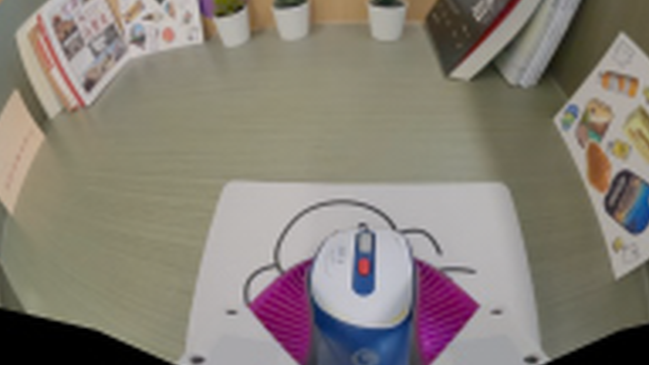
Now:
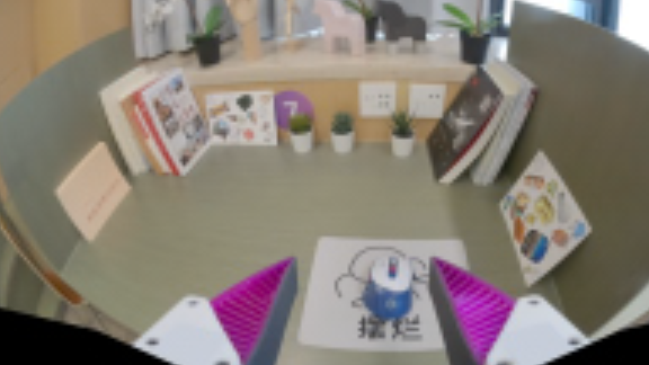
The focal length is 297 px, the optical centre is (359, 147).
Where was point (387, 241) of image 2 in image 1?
[357, 188]
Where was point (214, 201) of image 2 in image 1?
[107, 133]
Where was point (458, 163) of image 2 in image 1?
[482, 46]
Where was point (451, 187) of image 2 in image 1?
[473, 85]
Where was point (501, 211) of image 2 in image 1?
[560, 131]
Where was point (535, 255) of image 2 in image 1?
[632, 219]
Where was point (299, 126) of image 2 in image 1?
[226, 6]
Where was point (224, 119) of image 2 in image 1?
[140, 22]
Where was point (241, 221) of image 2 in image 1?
[126, 160]
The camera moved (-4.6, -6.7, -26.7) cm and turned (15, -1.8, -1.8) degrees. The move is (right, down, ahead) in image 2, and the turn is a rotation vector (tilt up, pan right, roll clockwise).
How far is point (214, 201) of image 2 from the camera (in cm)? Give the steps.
Match in image 1: (107, 133)
Lens distortion: too large to triangulate
Depth ≈ 58.9 cm
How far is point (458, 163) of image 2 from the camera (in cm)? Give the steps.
Match in image 1: (482, 46)
Lens distortion: too large to triangulate
Depth ≈ 59.5 cm
